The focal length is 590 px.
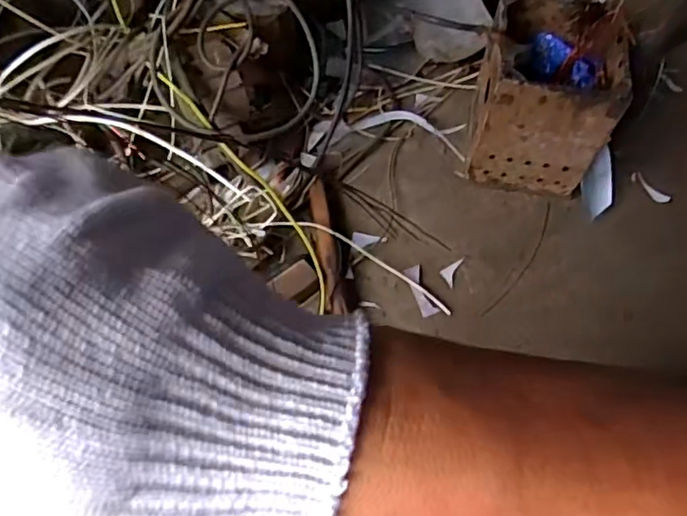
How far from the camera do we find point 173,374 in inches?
5.23

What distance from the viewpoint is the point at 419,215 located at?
39.40 inches

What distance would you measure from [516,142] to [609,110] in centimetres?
14.4

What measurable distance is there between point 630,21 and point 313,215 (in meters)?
0.567

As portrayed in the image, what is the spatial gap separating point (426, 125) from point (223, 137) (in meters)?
0.375

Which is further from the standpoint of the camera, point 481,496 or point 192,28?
point 192,28

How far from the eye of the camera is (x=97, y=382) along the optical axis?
0.123 meters

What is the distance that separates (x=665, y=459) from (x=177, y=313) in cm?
13.7

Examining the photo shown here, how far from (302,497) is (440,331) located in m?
0.801

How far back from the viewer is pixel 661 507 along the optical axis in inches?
6.08

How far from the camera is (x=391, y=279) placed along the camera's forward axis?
0.948m

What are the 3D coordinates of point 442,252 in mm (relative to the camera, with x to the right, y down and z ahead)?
(163, -8, 970)

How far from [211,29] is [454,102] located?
455 mm

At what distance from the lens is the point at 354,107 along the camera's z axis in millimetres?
1115

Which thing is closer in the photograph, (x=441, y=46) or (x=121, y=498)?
(x=121, y=498)

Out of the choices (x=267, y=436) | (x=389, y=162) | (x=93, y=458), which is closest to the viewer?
(x=93, y=458)

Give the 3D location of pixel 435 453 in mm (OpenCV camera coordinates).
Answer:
(23, 50, 147)

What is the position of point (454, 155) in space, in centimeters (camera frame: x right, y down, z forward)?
(20.0, -18.2, 106.6)

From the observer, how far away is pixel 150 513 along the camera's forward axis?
129 mm

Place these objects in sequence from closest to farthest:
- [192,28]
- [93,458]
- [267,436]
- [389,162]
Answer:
1. [93,458]
2. [267,436]
3. [192,28]
4. [389,162]

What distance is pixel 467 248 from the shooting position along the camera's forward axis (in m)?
0.971

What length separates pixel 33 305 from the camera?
121 mm
